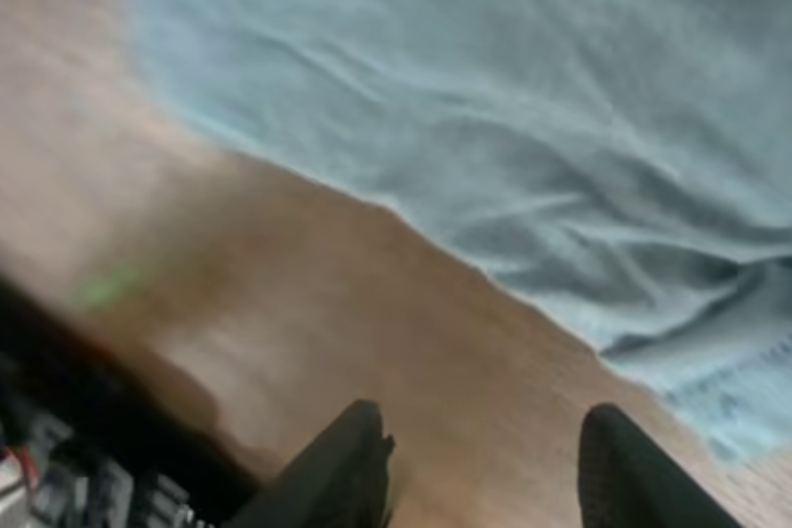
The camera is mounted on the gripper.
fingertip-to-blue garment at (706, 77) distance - 82 mm.
